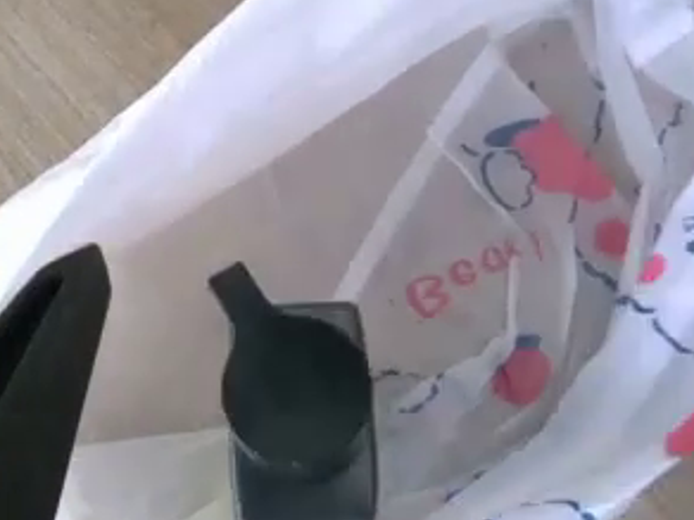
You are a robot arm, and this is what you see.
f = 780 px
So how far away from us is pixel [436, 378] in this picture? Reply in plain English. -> Depth: 28.6 centimetres.
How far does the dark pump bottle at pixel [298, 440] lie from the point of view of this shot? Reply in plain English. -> Depth: 15.8 centimetres.
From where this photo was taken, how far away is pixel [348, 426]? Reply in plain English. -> I'd estimate 15.9 centimetres.
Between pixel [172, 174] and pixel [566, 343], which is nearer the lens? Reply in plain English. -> That would be pixel [172, 174].
